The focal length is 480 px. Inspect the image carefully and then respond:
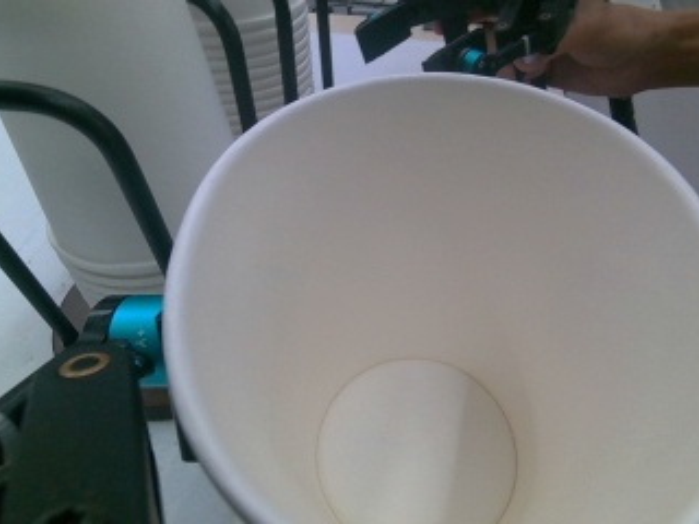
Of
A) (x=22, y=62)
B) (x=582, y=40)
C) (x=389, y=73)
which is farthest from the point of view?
(x=389, y=73)

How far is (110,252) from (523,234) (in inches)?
5.11

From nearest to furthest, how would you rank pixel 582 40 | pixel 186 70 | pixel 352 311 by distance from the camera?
pixel 352 311 → pixel 186 70 → pixel 582 40

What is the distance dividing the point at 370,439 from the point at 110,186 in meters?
0.103

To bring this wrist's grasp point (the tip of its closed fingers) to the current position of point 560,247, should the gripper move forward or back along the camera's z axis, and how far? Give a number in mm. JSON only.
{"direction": "back", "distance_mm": 29}

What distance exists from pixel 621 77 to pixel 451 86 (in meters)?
0.323

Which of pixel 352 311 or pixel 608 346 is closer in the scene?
pixel 608 346

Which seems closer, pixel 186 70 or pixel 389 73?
pixel 186 70

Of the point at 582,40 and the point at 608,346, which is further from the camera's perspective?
the point at 582,40

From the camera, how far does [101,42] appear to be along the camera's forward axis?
123 millimetres

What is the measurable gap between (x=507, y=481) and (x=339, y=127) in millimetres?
82

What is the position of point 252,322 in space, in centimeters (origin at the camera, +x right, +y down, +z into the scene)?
(-1.6, 1.0, 7.8)

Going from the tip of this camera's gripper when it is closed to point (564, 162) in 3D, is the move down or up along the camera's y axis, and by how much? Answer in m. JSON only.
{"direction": "up", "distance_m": 0.024}

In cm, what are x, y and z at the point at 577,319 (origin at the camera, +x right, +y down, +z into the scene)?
(4.1, 1.1, 8.3)

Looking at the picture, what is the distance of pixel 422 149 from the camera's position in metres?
0.083

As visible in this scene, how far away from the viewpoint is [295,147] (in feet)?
0.244

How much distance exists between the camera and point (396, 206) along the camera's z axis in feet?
0.290

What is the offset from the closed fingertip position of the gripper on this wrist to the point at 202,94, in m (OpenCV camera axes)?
(-0.064, -0.061, 0.041)

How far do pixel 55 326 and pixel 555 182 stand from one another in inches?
7.57

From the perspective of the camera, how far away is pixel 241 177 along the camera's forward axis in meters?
0.070

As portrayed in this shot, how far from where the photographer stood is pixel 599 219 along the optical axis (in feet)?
0.254

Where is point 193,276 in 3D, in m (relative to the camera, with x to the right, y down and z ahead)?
(-0.020, 0.002, 0.064)

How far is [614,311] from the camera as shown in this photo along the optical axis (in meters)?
0.077

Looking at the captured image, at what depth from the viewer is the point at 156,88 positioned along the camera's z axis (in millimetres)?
137

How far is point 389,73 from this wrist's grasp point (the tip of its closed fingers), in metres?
0.347

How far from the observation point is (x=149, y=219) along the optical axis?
132mm

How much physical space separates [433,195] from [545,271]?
25mm
